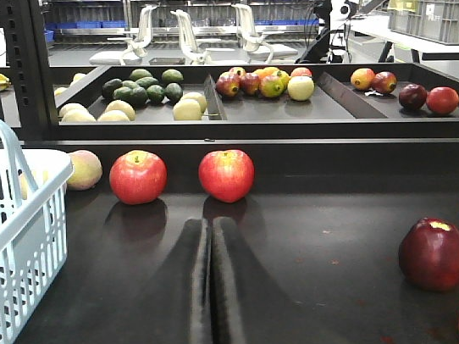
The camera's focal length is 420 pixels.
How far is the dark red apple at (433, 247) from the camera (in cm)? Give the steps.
Actual size ≈ 8.4 cm
Edge pixels: (433, 218), (433, 290)
Size in the image = 290 − 218 = 72 px
Depth = focal length × actual size ÷ size in the image = 420 × 8.4 ÷ 72 = 49.0 cm
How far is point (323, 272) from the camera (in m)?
0.554
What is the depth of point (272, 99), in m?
1.374
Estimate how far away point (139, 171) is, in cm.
69.4
